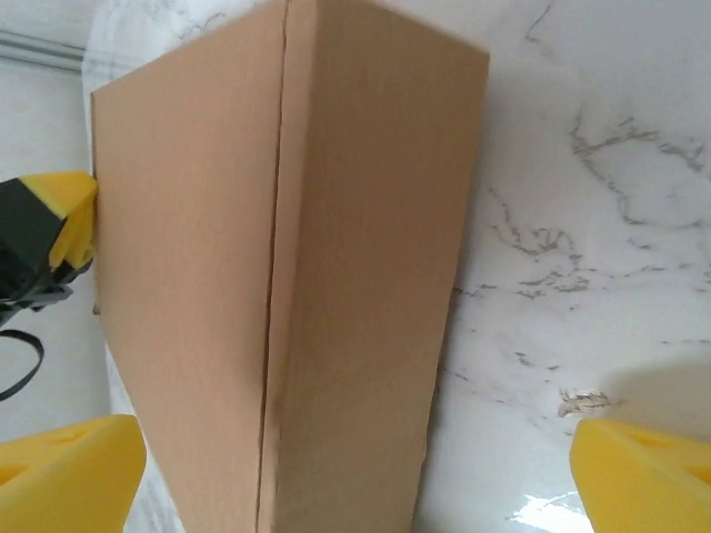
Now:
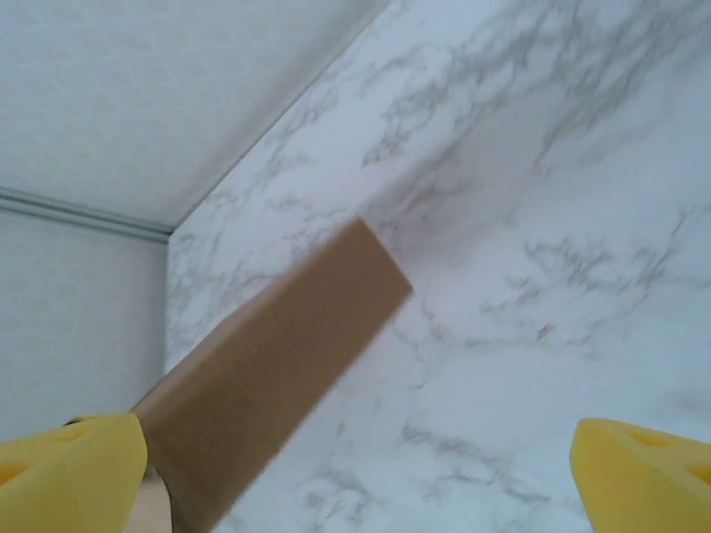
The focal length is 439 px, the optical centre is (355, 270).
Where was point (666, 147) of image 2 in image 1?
out of view
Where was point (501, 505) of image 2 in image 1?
out of view
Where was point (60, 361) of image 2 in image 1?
out of view
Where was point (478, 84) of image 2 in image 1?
out of view
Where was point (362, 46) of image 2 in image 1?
out of view
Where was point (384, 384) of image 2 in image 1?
hidden
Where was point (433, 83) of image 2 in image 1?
out of view
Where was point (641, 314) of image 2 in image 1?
out of view
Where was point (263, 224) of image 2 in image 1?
[147, 48]
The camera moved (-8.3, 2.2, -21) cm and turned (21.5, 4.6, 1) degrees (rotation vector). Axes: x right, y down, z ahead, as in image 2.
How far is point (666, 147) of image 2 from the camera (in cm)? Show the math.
In image 1: out of view, so can't triangulate
Depth ≈ 25.9 cm
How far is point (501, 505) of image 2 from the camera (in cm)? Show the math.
In image 1: out of view, so can't triangulate
Depth ≈ 29.6 cm
